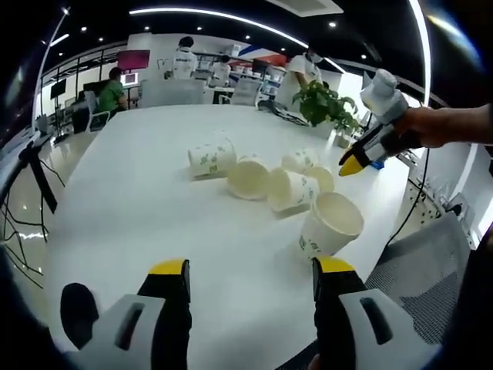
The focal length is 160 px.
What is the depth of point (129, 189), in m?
0.26
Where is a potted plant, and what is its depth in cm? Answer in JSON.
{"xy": [320, 103], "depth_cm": 68.2}
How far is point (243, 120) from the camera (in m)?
0.77
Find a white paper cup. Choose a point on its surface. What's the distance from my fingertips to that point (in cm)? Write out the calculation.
Where the fingertips would meet: pixel (247, 247), depth: about 12.4 cm
White paper cup: pixel (290, 189), depth: about 25.4 cm
Ahead = object depth - fingertip depth = 25.4 - 12.4 = 13.0 cm
Right of the fingertips: about 6.5 cm
Down from the fingertips: about -4.3 cm
Straight-line distance = sqrt(ahead^2 + right^2 + down^2) = sqrt(13.0^2 + 6.5^2 + (-4.3)^2) = 15.2 cm
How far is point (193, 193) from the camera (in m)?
0.29
